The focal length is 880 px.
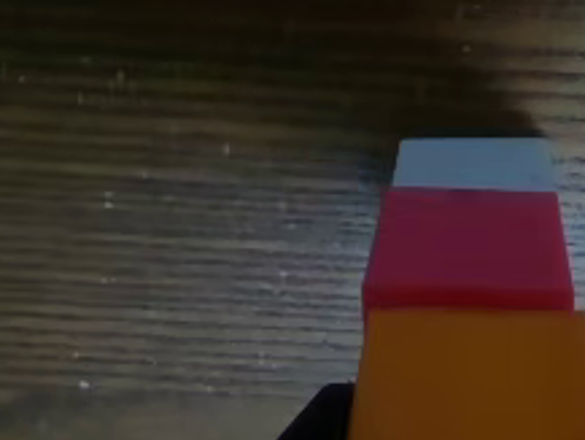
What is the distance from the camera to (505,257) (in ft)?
0.369

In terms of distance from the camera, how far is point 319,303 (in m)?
0.171

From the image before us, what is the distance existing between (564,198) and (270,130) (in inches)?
2.12

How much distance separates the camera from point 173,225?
0.169 meters

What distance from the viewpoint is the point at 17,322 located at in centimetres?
18.5

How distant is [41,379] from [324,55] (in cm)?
8.9

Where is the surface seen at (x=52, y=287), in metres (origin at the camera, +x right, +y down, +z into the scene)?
(-0.044, 0.012, 0.180)

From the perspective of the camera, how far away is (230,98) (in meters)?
0.155

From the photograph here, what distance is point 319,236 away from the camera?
16.5cm

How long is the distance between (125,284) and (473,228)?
0.080m

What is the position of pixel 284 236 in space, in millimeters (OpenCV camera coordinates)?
(-1, 3, 166)

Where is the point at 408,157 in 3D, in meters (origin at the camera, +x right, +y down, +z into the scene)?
(0.019, -0.010, 0.145)

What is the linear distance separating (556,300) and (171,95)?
0.264 feet

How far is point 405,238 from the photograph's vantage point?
4.70 inches

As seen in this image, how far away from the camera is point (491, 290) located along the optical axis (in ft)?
0.351

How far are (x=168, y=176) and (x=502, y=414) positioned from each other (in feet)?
0.308

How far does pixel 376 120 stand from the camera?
5.99 inches

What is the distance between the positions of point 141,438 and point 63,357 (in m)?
0.023
